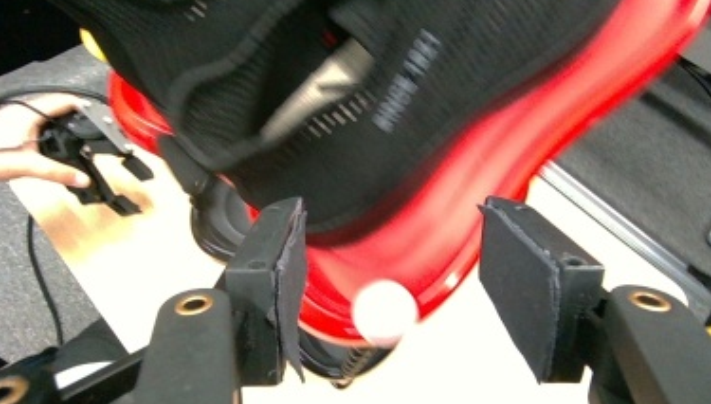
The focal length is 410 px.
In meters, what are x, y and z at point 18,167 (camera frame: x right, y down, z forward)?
(-0.332, -0.034, 0.405)

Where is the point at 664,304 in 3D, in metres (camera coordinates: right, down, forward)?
(0.049, 0.016, 0.065)

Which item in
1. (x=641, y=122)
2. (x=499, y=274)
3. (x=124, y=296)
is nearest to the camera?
(x=499, y=274)

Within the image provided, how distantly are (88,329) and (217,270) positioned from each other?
21.3 cm

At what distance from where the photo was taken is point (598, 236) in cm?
59.9

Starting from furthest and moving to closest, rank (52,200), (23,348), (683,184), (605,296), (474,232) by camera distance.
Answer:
(683,184) → (23,348) → (52,200) → (474,232) → (605,296)

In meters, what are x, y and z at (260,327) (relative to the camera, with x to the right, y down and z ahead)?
(-0.017, 0.022, 0.073)

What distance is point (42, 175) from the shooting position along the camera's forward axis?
416mm

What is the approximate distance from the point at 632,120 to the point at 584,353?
168.5 centimetres

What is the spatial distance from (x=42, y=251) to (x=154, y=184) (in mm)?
826

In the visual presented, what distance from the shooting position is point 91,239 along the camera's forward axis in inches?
21.71

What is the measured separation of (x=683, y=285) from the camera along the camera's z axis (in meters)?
0.575

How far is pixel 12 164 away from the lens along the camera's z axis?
1.321 feet

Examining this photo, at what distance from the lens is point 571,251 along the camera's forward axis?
0.075 metres

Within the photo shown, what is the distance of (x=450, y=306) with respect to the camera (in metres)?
0.547

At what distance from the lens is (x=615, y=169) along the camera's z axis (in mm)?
1335

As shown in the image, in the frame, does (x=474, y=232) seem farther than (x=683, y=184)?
No

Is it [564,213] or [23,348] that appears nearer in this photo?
[564,213]

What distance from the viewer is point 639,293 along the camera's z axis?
2.65 inches

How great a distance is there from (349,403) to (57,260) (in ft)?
3.478

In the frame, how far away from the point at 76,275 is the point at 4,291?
827 mm

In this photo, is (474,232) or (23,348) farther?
(23,348)

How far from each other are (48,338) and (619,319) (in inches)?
52.57
